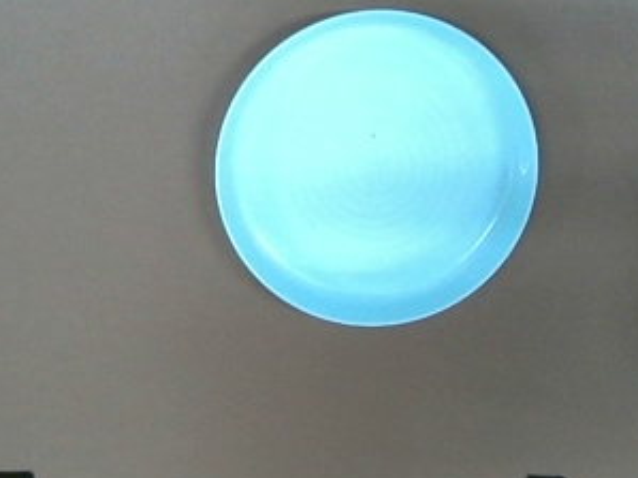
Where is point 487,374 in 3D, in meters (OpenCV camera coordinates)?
(0.109, 0.087, 0.534)

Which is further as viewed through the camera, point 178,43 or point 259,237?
point 259,237

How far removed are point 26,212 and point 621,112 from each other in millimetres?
356

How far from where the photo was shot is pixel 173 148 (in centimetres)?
47.8

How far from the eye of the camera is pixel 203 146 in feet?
1.569

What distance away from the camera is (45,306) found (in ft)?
1.654

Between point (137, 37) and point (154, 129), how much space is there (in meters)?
0.052

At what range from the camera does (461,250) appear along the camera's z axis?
50.0 cm

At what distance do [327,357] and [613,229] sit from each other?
195 millimetres

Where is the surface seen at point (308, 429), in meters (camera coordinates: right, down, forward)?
(-0.007, 0.123, 0.539)

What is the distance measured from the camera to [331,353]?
0.523 metres

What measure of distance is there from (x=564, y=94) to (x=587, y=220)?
80mm

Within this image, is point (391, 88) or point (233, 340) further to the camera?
point (233, 340)

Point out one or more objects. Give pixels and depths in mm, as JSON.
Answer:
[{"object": "round disc", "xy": [376, 197], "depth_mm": 490}]

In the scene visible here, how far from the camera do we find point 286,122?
472 millimetres

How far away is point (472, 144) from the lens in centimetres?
48.1

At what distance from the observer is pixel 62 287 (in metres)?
0.501

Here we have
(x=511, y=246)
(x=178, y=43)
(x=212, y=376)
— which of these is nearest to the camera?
(x=178, y=43)
